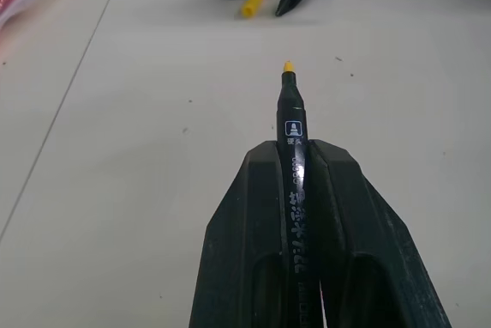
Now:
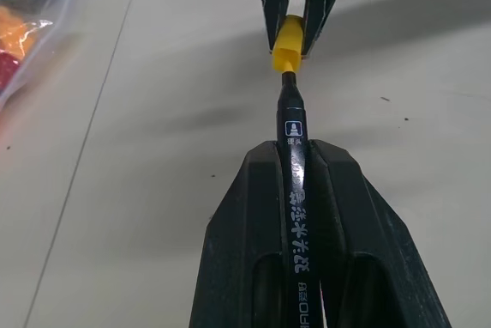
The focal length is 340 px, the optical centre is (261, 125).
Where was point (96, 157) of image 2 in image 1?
[88, 78]
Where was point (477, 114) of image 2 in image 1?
[406, 76]
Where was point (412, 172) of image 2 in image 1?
[349, 111]
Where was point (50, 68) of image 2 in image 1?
[48, 0]
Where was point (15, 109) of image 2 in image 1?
[12, 32]
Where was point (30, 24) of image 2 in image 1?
out of view
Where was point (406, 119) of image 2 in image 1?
[352, 74]
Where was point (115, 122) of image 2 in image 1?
[108, 52]
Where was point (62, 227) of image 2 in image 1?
[55, 129]
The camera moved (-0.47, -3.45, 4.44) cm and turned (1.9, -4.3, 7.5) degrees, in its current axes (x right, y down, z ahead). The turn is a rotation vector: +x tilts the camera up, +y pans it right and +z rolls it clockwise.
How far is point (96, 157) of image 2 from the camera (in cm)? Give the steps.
Match in image 1: (88, 78)
Lens distortion: small
Without the rotation = (88, 78) rotated by (-1.9, 4.3, -7.5) degrees = (116, 111)
Parallax in y = 111 − 157 = -46 px
Pixels from centre = 111 − 125 = -14 px
Depth = (focal length × move down − pixels from centre × move ahead) / parallax = (340 × (-3.45) − (-14) × 4.44) / (-46) = (-1173 − (-62.16)) / (-46) = -1110.84 / (-46) = 24.1 cm
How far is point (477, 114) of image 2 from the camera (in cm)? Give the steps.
Match in image 1: (406, 76)
Lens distortion: small
Without the rotation = (406, 76) rotated by (-1.9, 4.3, -7.5) degrees = (429, 65)
Parallax in y = 65 − 114 = -49 px
Pixels from centre = 65 − 125 = -60 px
Depth = (focal length × move down − pixels from centre × move ahead) / parallax = (340 × (-3.45) − (-60) × 4.44) / (-49) = (-1173 − (-266.4)) / (-49) = -906.6 / (-49) = 18.5 cm
